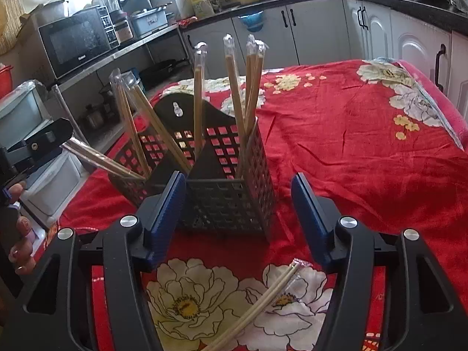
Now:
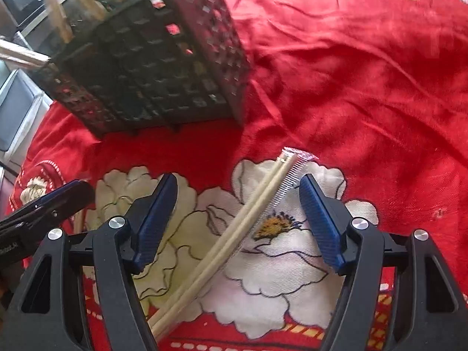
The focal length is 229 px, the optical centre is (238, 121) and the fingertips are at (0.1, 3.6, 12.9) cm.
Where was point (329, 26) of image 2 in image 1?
[332, 177]
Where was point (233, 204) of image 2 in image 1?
[262, 288]
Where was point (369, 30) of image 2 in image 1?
[359, 181]
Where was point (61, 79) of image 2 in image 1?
[140, 191]
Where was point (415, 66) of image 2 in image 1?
[384, 208]
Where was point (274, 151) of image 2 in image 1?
[288, 260]
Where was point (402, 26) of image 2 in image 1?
[383, 176]
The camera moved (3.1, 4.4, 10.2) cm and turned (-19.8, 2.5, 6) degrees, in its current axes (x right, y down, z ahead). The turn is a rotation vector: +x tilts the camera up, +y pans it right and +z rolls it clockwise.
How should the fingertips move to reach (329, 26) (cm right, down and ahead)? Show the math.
Match in image 1: (332, 177)
Lens distortion: too large to triangulate
Depth ≈ 17.0 cm
Right of the camera ≈ 7.7 cm
Down from the camera ≈ -8.0 cm
From the fingertips = (right, down, depth) − fingertips = (7.7, -8.0, 17.0) − (0.1, 3.6, 12.9) = (7.6, -11.6, 4.1) cm
Between the fingers? no
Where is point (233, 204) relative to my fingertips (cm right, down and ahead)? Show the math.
Match in image 1: (262, 288)
Lens distortion: too large to triangulate
Depth ≈ 12.5 cm
Right of the camera ≈ -0.3 cm
Down from the camera ≈ 4.8 cm
From the fingertips = (right, down, depth) − fingertips = (-0.3, 4.8, 12.5) − (0.1, 3.6, 12.9) = (-0.4, 1.2, -0.4) cm
Between the fingers? yes
